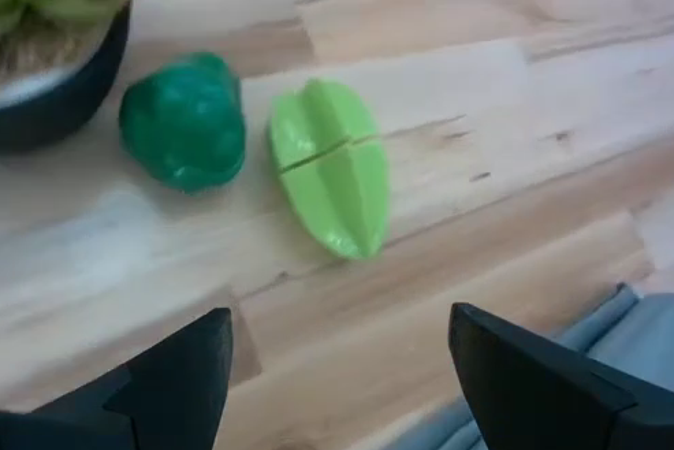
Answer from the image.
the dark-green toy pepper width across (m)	0.046
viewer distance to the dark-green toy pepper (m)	0.157
